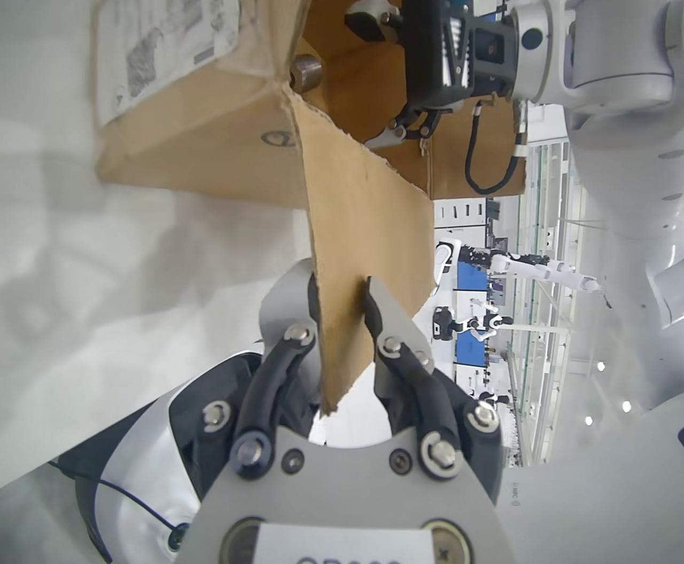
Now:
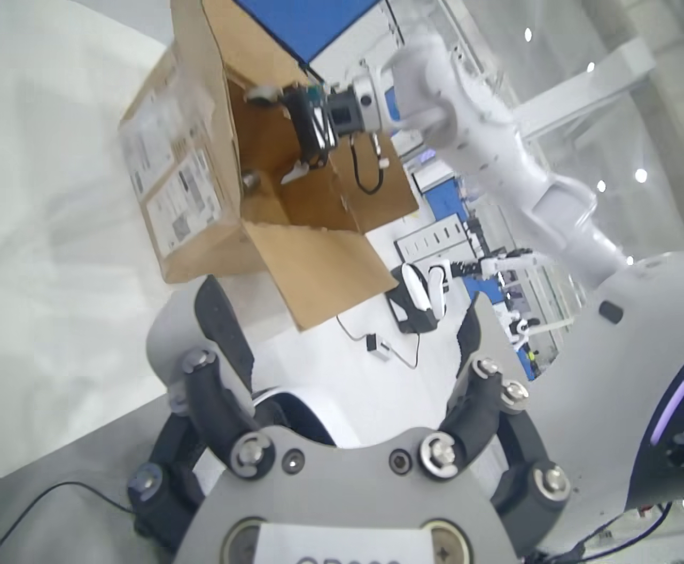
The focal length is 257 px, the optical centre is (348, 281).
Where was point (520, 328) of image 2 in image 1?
[493, 322]
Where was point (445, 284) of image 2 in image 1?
[448, 264]
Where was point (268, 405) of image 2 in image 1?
[235, 360]
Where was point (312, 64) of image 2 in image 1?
out of view
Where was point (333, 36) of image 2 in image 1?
out of view
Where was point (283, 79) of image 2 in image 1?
out of view
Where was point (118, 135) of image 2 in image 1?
out of view
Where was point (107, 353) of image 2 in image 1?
out of view
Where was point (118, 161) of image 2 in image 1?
out of view
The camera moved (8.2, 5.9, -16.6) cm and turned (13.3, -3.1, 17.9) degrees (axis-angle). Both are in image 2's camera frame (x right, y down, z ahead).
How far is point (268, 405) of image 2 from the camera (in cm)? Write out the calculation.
Same point in image 1: (235, 360)
Lens distortion: small
Without the rotation = (235, 360) rotated by (-13.3, 3.1, -17.9) degrees = (281, 462)
Disparity in y = 462 - 405 = 57 px
Pixels from centre = 462 - 281 = 181 px
Depth = (focal length · move down - pixels from centre · move ahead) / disparity = (257 · 5.9 - 181 · (-16.6)) / 57 = (1516.3 - (-3004.6)) / 57 = 4520.9 / 57 = 79.3 cm
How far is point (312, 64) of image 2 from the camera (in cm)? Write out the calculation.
Same point in image 1: out of view, so can't triangulate
Depth ≈ 273.0 cm
